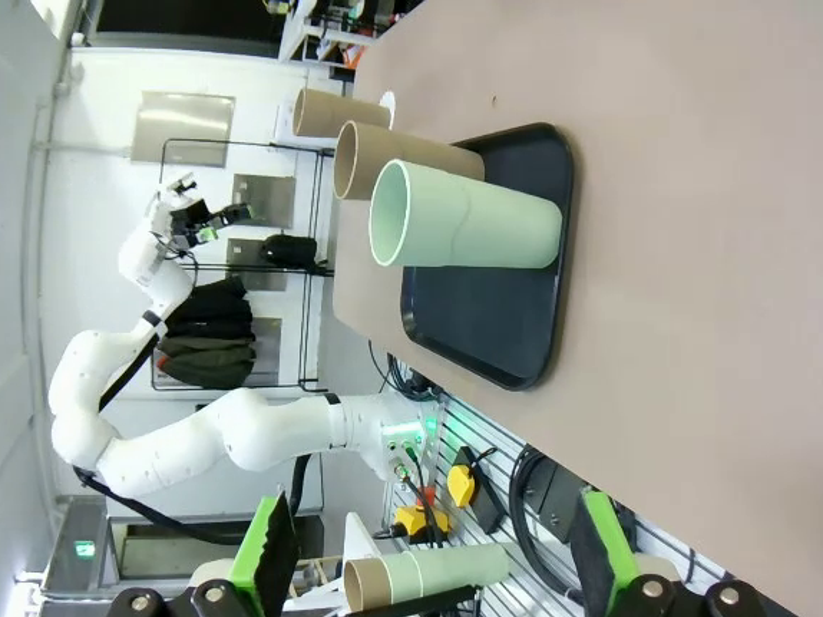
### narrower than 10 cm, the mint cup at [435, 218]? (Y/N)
Y

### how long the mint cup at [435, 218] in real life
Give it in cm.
17.1

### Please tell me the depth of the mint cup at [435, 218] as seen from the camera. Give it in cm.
38.2

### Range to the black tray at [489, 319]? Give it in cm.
56.5

